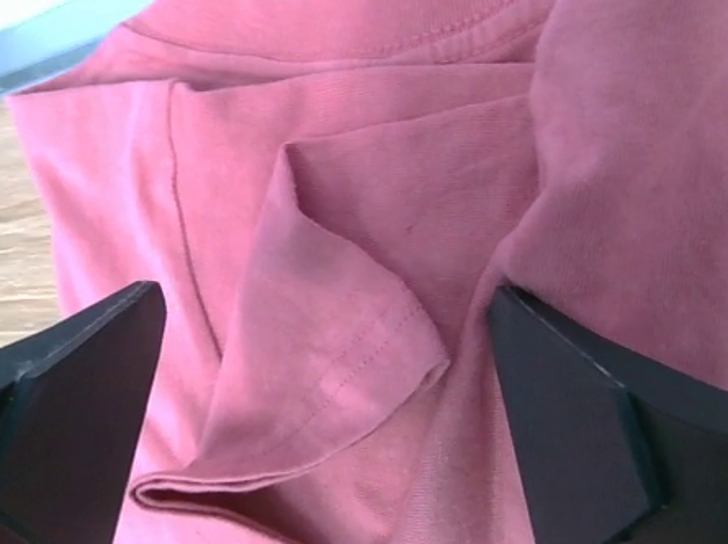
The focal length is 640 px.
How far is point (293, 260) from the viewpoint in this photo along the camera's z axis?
0.157 m

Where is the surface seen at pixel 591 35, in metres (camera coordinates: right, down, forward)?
(0.045, -0.047, 0.125)

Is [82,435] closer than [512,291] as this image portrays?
Yes

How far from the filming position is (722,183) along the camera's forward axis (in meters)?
0.119

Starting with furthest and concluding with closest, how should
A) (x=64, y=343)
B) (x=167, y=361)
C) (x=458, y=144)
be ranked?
1. (x=167, y=361)
2. (x=458, y=144)
3. (x=64, y=343)

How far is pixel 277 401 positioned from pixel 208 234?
54 mm

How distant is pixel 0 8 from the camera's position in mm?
245

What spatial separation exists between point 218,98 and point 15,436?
11.6cm

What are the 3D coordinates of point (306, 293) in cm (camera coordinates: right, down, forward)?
(-1.4, 0.5, 15.6)

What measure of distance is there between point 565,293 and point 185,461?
0.401ft

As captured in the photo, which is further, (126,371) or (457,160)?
(457,160)

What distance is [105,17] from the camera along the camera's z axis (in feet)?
0.774

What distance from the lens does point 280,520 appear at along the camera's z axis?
0.170m

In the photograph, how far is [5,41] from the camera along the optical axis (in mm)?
259

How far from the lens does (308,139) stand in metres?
0.163

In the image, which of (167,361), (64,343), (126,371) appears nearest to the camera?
(64,343)

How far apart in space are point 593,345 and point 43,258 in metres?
0.215

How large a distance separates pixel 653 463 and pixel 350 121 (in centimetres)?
10.9

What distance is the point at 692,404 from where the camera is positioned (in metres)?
0.084

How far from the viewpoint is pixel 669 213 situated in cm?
12.2

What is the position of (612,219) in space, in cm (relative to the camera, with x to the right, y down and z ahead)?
(4.7, -1.0, 12.4)

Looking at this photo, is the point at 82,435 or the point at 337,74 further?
the point at 337,74

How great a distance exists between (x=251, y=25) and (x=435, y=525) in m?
0.138
